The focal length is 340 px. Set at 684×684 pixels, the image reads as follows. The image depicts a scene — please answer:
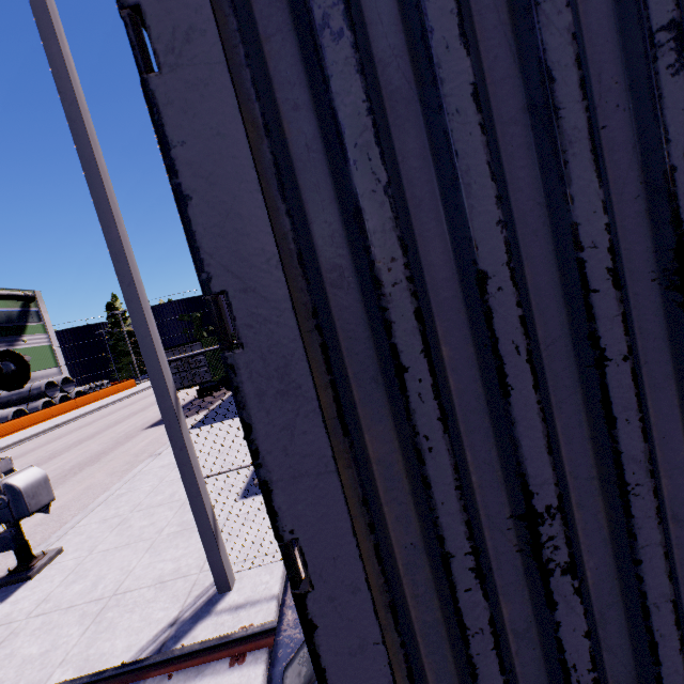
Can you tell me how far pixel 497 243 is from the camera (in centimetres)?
93

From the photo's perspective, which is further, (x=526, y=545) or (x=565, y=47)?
(x=526, y=545)

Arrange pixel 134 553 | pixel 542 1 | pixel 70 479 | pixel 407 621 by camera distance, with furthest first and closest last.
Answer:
pixel 70 479
pixel 134 553
pixel 407 621
pixel 542 1

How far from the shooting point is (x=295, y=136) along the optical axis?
3.04 feet

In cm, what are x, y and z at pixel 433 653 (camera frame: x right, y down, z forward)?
(29, 98, 108)

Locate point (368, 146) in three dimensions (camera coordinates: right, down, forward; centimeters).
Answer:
(7, -52, 90)

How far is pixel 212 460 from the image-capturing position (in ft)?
30.1

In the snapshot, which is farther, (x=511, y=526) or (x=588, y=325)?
(x=511, y=526)

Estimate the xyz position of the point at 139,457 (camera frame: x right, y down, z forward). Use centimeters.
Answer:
(-719, 412, 1214)

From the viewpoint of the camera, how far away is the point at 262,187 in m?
0.91

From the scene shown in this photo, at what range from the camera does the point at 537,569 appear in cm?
104

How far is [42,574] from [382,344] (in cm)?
806

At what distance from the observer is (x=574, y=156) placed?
917 mm

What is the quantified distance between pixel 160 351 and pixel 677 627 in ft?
14.6

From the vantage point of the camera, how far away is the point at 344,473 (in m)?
0.99

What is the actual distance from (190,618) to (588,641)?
452cm

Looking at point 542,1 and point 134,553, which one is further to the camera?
point 134,553

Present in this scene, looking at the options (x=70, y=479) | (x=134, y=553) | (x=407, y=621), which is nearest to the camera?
(x=407, y=621)

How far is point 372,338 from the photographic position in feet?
3.22

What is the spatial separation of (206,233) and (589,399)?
1.17 meters

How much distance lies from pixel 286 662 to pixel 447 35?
2.51 meters

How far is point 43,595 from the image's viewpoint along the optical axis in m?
5.17

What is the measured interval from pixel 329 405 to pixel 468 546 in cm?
59
